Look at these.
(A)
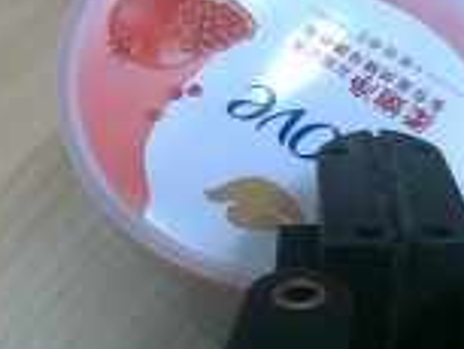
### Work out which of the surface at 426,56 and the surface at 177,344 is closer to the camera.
the surface at 426,56

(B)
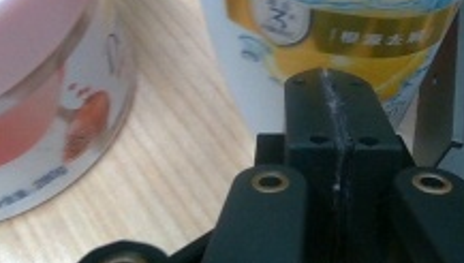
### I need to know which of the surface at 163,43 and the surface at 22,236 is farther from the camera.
the surface at 163,43

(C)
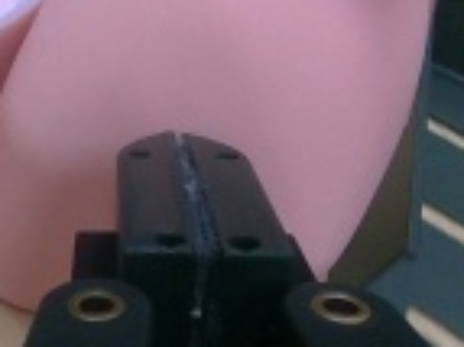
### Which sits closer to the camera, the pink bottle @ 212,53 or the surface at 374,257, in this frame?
the pink bottle @ 212,53

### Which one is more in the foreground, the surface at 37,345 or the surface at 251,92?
the surface at 37,345

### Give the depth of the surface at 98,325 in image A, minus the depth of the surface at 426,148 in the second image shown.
60 mm

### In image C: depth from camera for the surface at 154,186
91 mm

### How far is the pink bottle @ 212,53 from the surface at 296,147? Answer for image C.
19 mm

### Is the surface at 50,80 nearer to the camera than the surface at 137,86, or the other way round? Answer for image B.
the surface at 50,80

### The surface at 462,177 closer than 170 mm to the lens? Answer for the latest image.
no

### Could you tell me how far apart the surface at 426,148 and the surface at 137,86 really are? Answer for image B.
98 mm

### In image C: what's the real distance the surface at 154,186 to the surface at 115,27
24 mm

